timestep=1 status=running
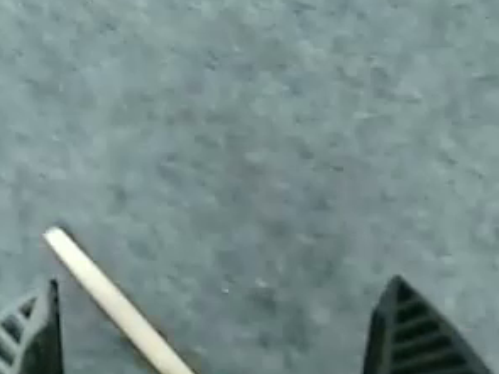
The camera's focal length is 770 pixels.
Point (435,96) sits 249 millimetres from the camera.
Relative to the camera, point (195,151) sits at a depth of 201 millimetres.
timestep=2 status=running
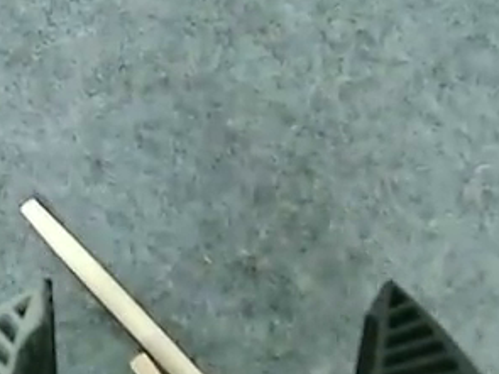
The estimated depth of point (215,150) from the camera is 200 millimetres.
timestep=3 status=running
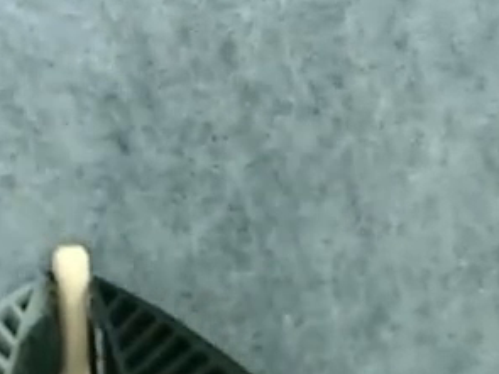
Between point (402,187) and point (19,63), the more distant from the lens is point (402,187).
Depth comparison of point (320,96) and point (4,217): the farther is point (320,96).
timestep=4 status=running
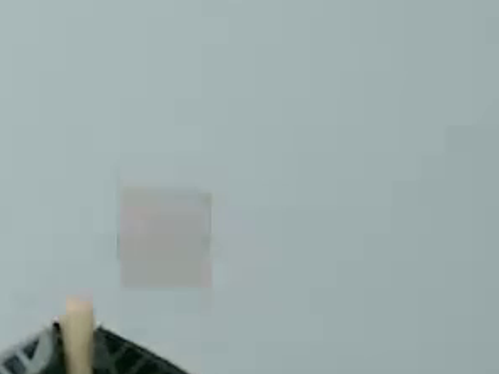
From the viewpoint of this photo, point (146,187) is 360 millimetres away.
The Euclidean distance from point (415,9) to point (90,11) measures 161 millimetres.
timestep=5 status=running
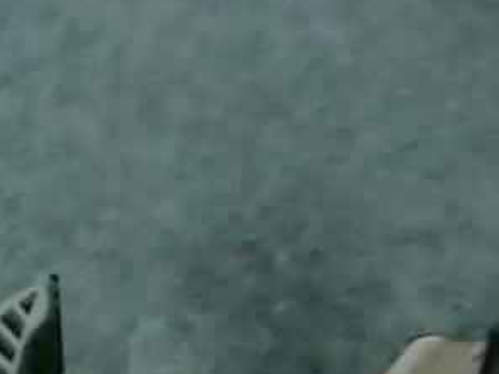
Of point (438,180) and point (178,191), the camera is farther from point (438,180).
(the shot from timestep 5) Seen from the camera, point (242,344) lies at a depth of 330 millimetres.
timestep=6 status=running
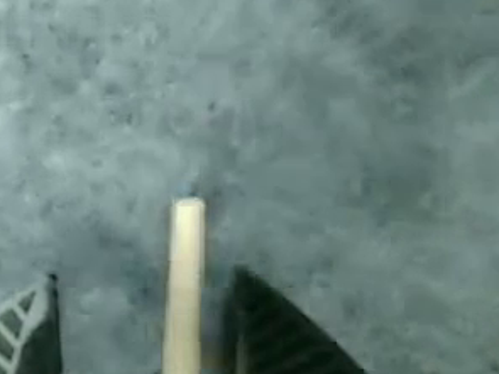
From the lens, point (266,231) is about 132 millimetres away.
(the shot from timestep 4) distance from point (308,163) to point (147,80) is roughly 91 millimetres
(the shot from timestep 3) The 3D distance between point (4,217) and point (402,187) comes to 70 millimetres.
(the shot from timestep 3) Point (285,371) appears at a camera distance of 134 millimetres.
